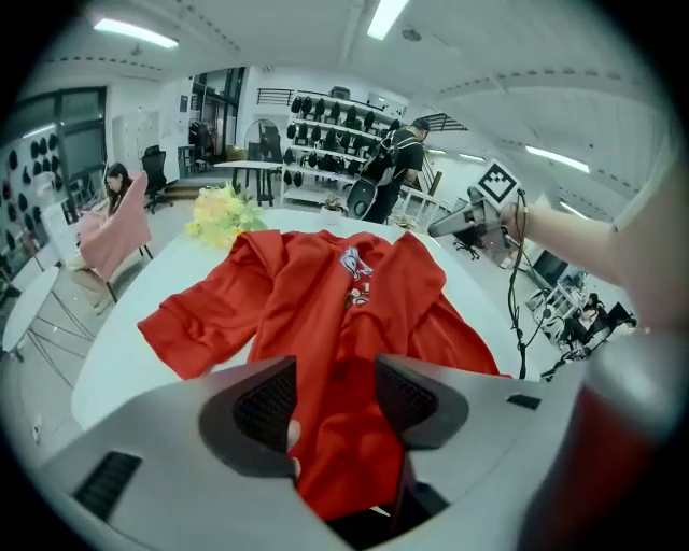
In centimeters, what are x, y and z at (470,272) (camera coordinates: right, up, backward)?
(231.4, 4.8, -243.0)

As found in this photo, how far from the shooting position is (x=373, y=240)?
376mm

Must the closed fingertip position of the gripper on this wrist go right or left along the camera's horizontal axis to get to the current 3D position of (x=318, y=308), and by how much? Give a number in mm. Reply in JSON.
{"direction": "left", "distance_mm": 37}

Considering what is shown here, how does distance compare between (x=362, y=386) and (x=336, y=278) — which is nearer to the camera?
(x=362, y=386)

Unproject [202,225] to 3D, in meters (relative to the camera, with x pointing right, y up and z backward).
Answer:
(-0.278, 0.101, -0.261)

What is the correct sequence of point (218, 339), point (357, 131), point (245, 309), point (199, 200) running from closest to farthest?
point (218, 339)
point (245, 309)
point (199, 200)
point (357, 131)

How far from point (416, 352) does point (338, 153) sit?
2.98 m

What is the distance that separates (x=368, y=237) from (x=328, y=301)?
0.22 metres

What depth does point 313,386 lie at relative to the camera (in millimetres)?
140

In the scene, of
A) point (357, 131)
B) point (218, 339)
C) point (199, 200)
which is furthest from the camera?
point (357, 131)

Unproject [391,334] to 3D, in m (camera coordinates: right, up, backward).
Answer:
(0.064, -0.074, -0.193)

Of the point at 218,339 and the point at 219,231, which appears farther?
the point at 219,231

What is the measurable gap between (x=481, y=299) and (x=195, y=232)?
0.70 m

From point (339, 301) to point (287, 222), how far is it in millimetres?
309

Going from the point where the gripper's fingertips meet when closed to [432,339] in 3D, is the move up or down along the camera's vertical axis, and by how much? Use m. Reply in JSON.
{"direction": "down", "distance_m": 0.041}

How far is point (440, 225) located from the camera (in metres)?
0.27

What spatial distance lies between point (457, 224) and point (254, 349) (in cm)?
36.8

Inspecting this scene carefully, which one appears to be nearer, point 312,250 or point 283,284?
point 283,284

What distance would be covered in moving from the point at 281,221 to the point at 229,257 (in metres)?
0.20

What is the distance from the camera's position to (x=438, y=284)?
282 mm

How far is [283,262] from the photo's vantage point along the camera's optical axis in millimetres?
217

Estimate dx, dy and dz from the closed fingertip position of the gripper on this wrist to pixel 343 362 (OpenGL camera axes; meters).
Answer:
(-0.004, -0.044, -0.060)

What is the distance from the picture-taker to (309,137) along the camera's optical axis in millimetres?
2109

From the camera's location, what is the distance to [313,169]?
2.51 m

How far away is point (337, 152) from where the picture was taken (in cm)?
231.0

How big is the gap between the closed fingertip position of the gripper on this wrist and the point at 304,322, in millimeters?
96

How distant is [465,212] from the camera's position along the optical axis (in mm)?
242
